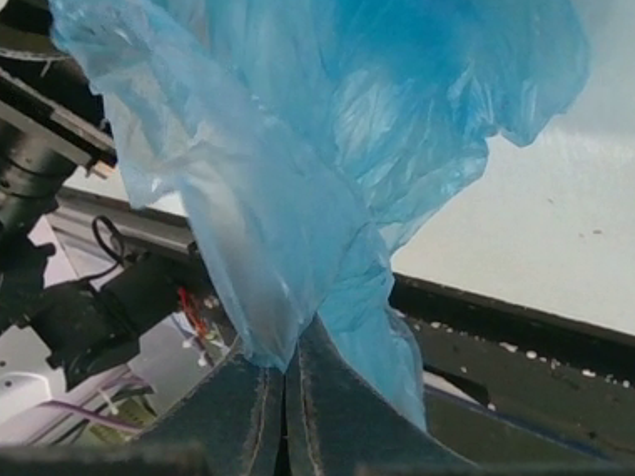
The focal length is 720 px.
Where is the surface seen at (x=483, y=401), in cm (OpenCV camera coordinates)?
(10.3, 10.2, 45.3)

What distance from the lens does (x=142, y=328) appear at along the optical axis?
0.68 metres

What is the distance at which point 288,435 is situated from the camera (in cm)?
8.1

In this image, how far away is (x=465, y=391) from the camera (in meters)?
0.46

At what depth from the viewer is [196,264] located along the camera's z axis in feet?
2.14

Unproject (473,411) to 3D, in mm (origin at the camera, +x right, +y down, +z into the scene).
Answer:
(98, 110, 461)

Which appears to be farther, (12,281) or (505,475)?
(12,281)

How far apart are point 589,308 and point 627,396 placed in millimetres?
51

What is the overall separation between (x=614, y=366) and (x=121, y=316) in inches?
17.63

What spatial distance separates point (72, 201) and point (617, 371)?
634 millimetres

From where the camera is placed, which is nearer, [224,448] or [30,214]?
[224,448]

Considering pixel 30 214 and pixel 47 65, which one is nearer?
pixel 47 65

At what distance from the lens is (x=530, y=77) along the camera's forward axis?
290 mm

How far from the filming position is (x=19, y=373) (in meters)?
0.59

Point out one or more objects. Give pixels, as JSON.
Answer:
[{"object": "bag", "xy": [314, 25]}]

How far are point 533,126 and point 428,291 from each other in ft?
0.52

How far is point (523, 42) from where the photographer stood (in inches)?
11.15

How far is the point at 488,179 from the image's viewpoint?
0.35 metres
